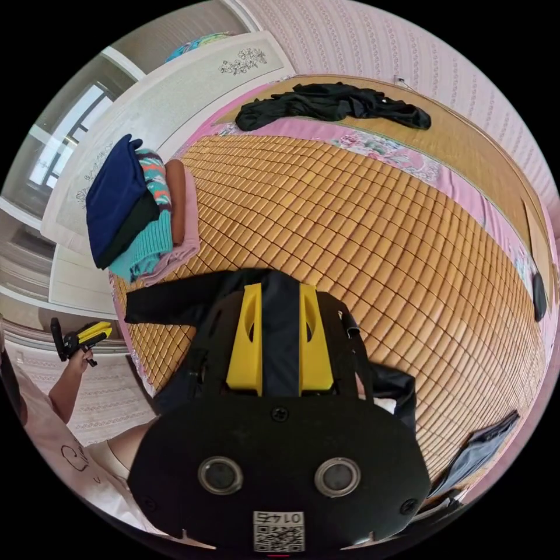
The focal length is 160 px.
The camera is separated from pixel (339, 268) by 26 cm.
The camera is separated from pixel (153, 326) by 36 cm.
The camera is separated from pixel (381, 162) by 27 cm.
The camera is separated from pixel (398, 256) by 23 cm.
